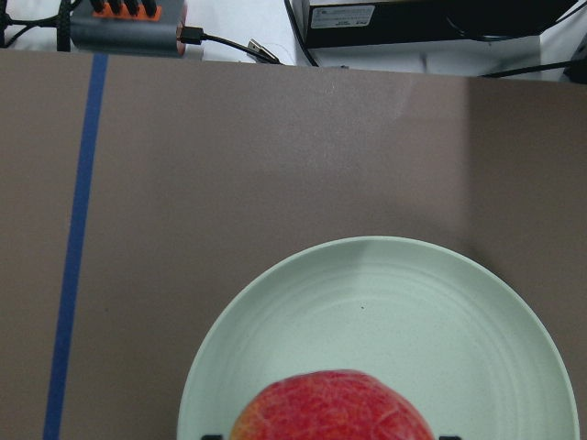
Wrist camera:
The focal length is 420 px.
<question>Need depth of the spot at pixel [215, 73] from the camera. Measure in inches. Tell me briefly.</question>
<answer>11.5 inches.</answer>
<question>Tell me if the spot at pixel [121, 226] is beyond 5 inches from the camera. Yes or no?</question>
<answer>yes</answer>
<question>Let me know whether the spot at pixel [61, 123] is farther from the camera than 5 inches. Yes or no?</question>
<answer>yes</answer>
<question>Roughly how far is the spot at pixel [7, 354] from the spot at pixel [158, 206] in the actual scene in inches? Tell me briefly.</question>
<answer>~5.2 inches</answer>
